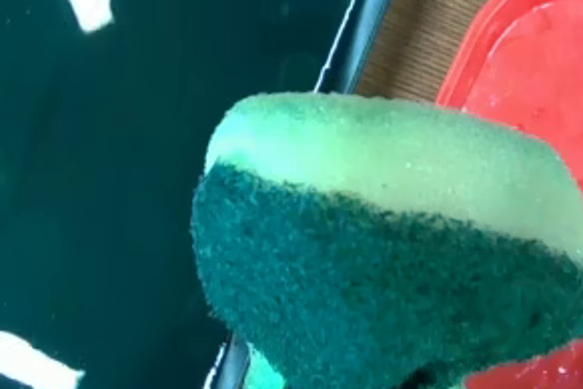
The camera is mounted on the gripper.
Is a leftward sweep from the image centre the one that risks meeting the green sponge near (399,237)?
(A) yes
(B) no
B
Hooking the green sponge and towing it leftward across the picture would take it which way, away from the centre or toward the centre?
(A) toward the centre
(B) away from the centre
A
